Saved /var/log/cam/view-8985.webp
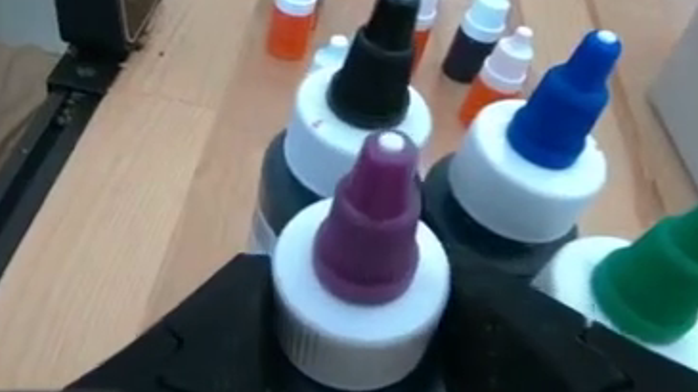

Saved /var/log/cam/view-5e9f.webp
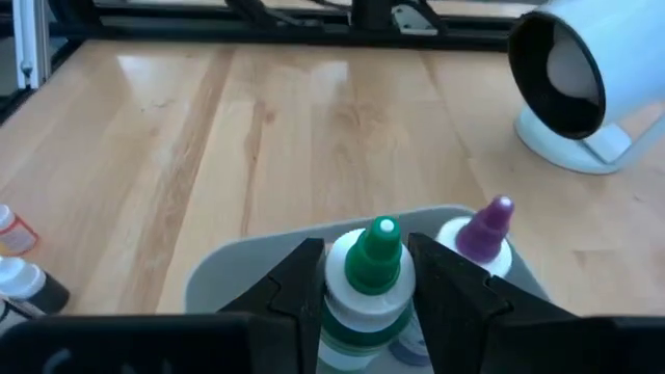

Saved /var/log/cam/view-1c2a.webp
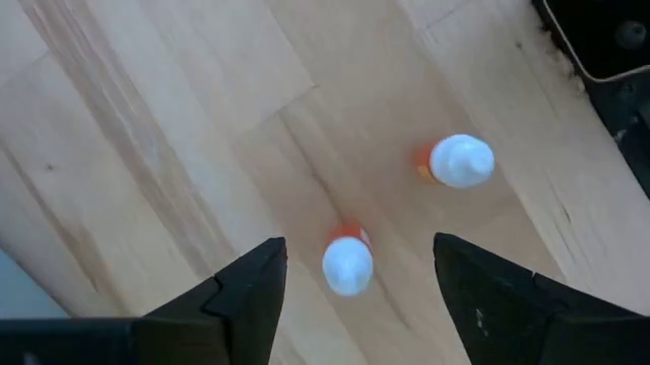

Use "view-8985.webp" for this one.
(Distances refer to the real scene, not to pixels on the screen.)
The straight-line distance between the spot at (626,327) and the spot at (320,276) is 2 inches.
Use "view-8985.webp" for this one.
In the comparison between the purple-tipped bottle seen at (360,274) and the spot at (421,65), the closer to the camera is the purple-tipped bottle seen at (360,274).
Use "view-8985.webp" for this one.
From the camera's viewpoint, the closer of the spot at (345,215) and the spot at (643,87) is the spot at (345,215).
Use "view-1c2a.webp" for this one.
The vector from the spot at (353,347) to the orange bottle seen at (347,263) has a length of 3 inches.
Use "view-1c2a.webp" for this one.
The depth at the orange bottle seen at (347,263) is 4 inches.
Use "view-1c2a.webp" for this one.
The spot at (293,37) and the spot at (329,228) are 3 inches apart.
